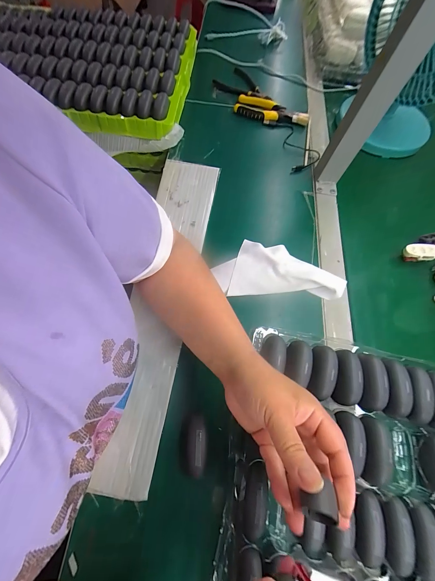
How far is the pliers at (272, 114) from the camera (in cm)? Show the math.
Opposite edges: (237, 101), (307, 125)
Actual span across the view ≈ 17.1 cm
Span in pixels = √((307 − 237)² + (125 − 101)²) = 74 px
Focal length ≈ 240 px
Distance = focal length × actual span ÷ span in pixels = 240 × 17.1 ÷ 74 = 55.5 cm
